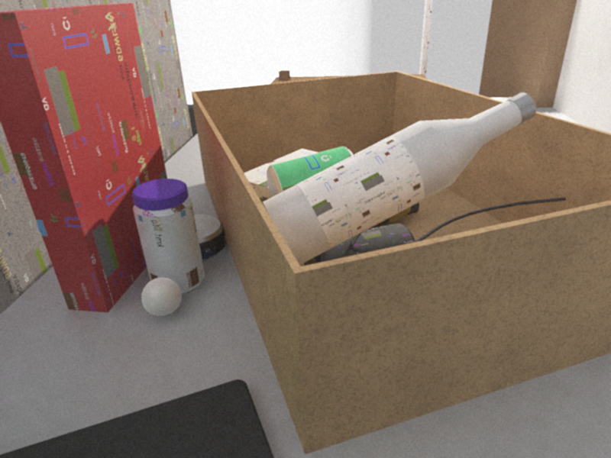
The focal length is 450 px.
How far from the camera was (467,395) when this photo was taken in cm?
38.5

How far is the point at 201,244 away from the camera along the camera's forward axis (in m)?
0.589

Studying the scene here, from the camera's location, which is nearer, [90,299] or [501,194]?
[90,299]

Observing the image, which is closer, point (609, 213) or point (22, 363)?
point (609, 213)

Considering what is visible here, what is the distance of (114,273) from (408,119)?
0.603 meters

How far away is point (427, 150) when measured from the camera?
1.445ft

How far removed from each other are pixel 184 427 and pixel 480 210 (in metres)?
0.385

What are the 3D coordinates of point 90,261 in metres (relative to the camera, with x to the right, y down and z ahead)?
(-0.231, 0.035, 0.480)

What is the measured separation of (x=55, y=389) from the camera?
0.416 meters

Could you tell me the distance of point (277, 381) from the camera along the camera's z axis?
0.415 metres

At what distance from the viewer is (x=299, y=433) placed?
0.357m

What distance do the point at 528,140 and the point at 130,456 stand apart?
1.876ft

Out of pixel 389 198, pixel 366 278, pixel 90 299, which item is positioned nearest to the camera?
pixel 366 278

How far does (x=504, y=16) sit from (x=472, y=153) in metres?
1.357

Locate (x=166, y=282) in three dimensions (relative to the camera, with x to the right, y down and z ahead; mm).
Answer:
(-152, 59, 492)

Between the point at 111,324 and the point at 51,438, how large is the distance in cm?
15.4

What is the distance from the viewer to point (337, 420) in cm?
34.3

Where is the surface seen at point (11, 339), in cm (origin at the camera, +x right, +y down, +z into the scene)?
(-31.6, 11.8, 48.0)

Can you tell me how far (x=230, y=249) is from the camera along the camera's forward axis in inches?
24.45

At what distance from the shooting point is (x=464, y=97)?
694 mm

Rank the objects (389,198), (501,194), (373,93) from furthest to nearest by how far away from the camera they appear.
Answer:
(373,93) > (501,194) > (389,198)

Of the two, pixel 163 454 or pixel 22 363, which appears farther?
pixel 22 363

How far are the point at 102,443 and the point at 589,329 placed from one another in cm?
42.4
